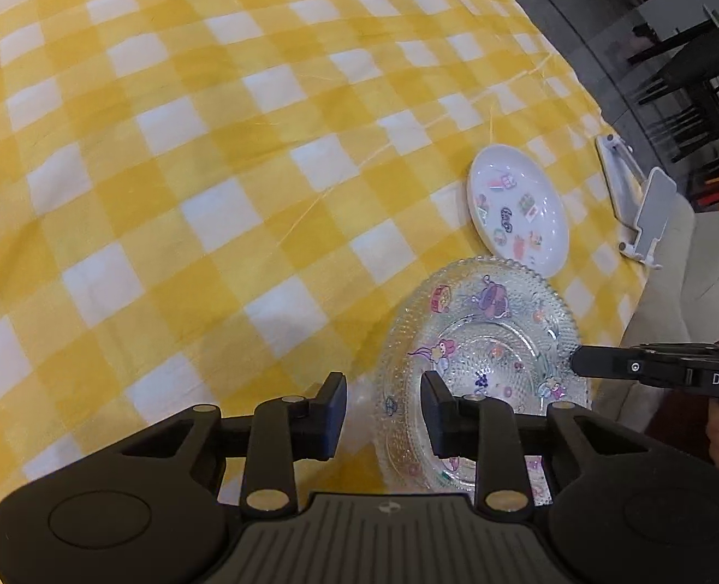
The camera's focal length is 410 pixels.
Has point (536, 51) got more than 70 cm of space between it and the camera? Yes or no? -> No
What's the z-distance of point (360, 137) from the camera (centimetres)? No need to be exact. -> Around 22 cm
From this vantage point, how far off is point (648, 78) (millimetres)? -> Around 2006 mm
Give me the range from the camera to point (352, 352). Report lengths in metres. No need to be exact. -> Around 0.19 m
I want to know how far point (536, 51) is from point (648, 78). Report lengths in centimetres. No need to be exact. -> Around 272 cm
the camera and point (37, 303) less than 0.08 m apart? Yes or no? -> No
